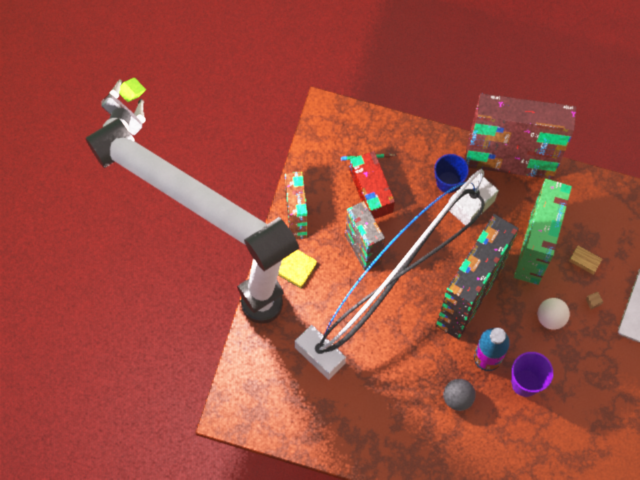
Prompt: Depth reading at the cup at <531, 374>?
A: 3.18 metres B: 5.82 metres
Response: A

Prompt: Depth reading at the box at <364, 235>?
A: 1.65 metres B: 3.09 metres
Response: B

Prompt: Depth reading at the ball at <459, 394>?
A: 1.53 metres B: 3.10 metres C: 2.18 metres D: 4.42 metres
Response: B

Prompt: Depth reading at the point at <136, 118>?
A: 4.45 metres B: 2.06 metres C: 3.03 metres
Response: C

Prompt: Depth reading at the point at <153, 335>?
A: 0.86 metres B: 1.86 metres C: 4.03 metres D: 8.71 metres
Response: C

